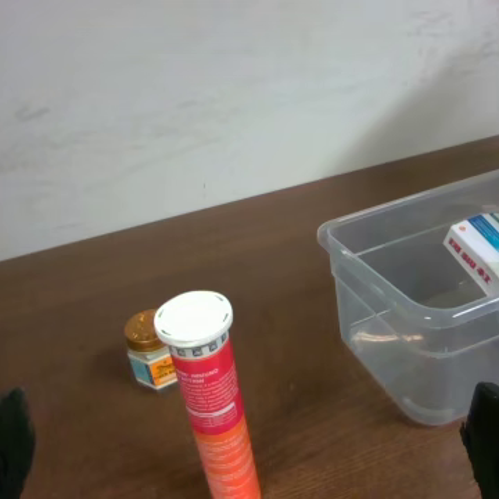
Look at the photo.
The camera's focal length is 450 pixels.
### To put the container @ (433, 337) at the image centre by sliding the object itself, should it move right or left? Return JSON.
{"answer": "left"}

### Is the container @ (433, 337) neither left of the centre nor in the exact middle of the photo? Return JSON.
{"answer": "yes"}

